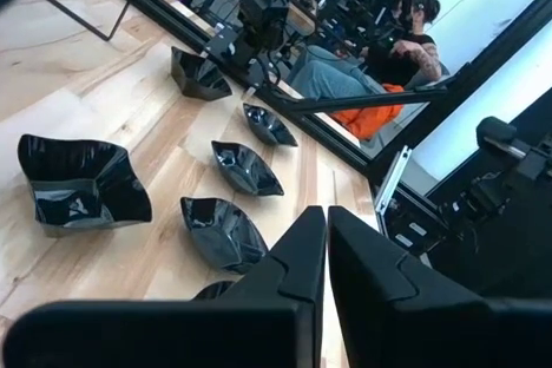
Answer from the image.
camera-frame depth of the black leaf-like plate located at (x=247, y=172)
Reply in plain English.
About 47.7 centimetres from the camera.
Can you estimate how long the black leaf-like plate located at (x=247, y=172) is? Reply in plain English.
close to 9.8 centimetres
